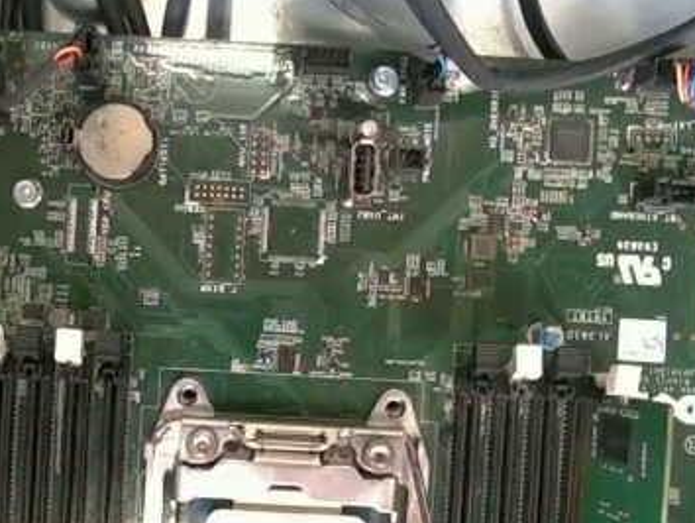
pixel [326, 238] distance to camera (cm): 21.3
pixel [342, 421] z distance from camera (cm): 20.7
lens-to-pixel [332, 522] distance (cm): 19.9
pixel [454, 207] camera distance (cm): 21.8
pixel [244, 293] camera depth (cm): 20.9
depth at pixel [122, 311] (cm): 20.4
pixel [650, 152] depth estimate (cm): 22.6
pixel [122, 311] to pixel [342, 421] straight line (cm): 6.6
